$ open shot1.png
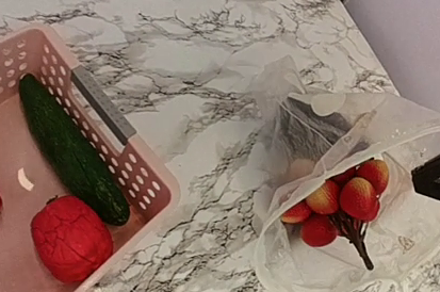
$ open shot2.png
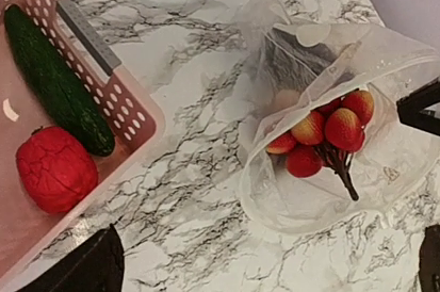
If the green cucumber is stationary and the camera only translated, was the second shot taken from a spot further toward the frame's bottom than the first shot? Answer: yes
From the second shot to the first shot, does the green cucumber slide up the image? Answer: no
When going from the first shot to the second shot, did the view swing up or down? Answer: down
